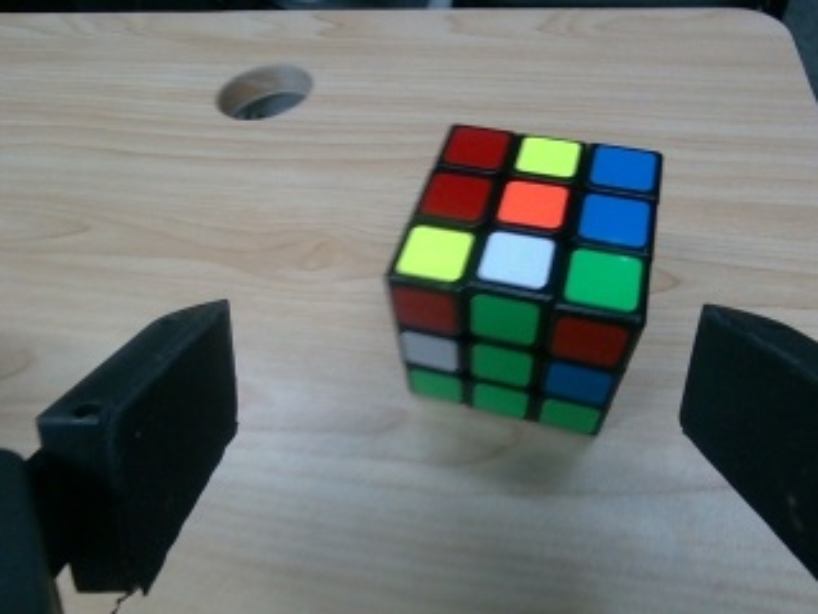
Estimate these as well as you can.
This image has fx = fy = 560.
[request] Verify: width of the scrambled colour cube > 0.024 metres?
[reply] yes
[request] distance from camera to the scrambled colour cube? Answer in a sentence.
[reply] The image puts the scrambled colour cube at a depth of 0.115 metres.
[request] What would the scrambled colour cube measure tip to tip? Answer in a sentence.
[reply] From one end to the other, the scrambled colour cube is roughly 0.075 metres.
